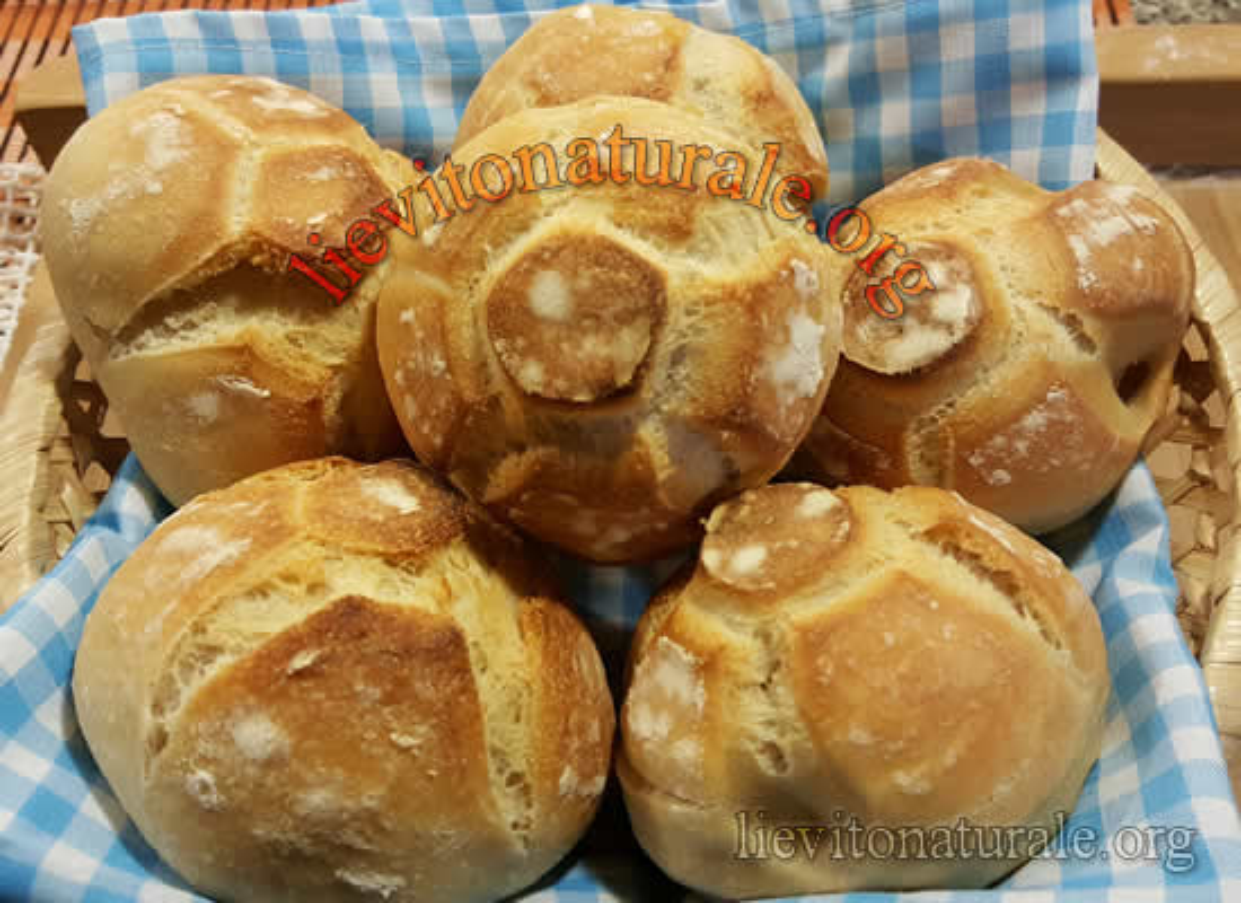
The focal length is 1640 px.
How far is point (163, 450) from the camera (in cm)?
36.3
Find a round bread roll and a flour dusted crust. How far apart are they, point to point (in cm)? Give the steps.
Round bread roll: pixel (856, 696), depth ≈ 29.7 cm
Flour dusted crust: pixel (605, 342), depth ≈ 29.9 cm
Gap in the image plane ≈ 7.9 cm
Depth gap = 29.9 - 29.7 = 0.2 cm
Total distance = sqrt(gap in the image plane^2 + depth gap^2) = sqrt(7.9^2 + 0.2^2) = 7.9 cm
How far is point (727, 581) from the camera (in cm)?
31.2
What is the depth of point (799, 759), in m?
0.301
